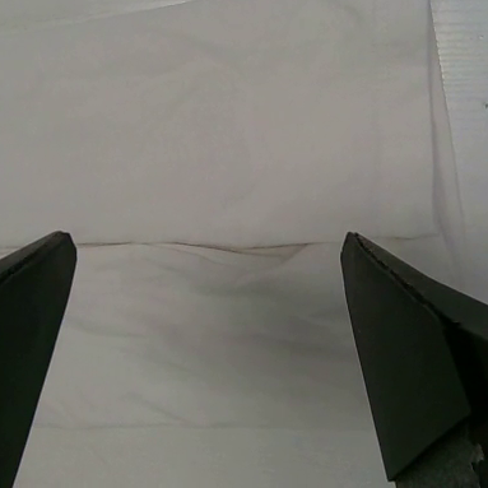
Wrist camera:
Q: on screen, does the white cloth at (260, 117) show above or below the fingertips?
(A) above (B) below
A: A
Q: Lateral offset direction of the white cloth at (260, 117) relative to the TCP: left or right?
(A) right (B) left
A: A
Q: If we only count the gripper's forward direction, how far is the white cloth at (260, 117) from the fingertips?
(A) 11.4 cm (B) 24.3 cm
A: A
